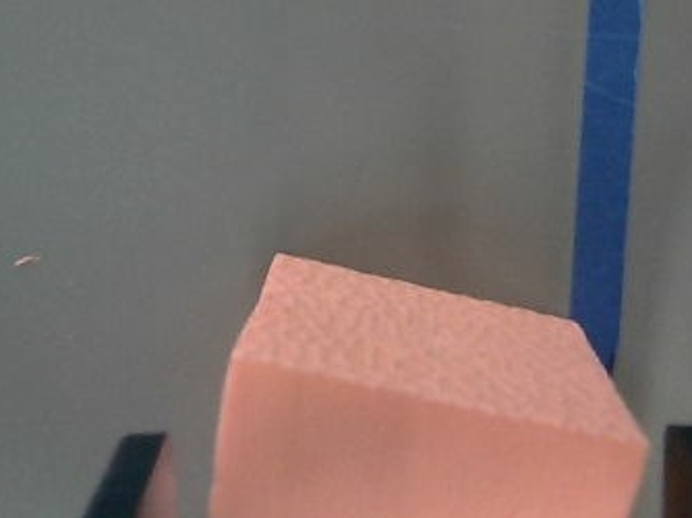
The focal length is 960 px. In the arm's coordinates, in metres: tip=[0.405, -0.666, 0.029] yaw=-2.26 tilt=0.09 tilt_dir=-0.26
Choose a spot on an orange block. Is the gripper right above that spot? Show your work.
Orange block: at (431, 452)
Where the gripper would land: (413, 465)
Offset right in the picture ≈ 0.001 m
Offset up in the picture ≈ 0.014 m
Picture right, in the arm's axes = (cos(yaw), sin(yaw)) = (cos(-2.26), sin(-2.26)) = (-0.636, -0.772)
Picture up, in the arm's axes = (-sin(yaw), cos(yaw)) = (0.772, -0.636)
Move = offset right × picture right + offset up × picture up = 0.001 × (-0.636, -0.772) + 0.014 × (0.772, -0.636) = (0.010, -0.010) m
New position = tip + move = (0.405, -0.666) + (0.010, -0.010) = (0.415, -0.676) m
Distance to move = √(0.010² + (-0.010)²) = 0.014 m
Lined up (within 0.02 m)? 0.014 < 0.02, so yes
